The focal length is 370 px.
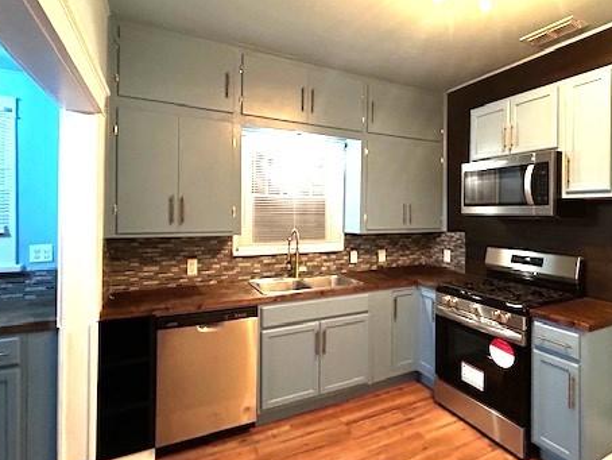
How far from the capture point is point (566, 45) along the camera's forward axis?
2236mm

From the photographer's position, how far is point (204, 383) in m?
2.30

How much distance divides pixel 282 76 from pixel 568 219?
2.22 metres

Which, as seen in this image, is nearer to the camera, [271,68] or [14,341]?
[14,341]

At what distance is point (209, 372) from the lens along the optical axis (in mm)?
2308

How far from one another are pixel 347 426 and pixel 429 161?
7.36 ft

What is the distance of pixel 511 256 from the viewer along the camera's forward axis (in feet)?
8.75

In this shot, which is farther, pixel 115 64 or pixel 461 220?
pixel 461 220

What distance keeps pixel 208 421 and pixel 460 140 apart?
288 centimetres

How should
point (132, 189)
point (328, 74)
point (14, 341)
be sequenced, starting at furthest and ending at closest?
point (328, 74)
point (132, 189)
point (14, 341)

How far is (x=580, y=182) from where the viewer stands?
6.43ft

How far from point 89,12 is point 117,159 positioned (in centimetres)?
86

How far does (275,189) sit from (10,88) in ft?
5.82

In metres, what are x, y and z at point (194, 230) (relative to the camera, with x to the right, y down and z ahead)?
(-0.71, -0.01, 2.49)

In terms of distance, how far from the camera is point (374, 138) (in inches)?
119

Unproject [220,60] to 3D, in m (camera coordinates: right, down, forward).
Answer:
(-0.56, -1.14, 2.49)

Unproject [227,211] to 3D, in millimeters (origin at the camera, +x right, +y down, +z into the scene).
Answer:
(-518, -135, 2569)

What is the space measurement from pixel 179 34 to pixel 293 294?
1.82 metres

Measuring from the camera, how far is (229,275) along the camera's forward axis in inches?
113

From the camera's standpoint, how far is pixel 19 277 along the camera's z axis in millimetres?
2494

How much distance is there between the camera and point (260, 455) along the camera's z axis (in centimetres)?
224

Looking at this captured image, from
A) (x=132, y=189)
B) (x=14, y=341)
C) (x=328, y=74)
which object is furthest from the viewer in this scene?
(x=328, y=74)

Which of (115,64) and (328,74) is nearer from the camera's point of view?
(115,64)
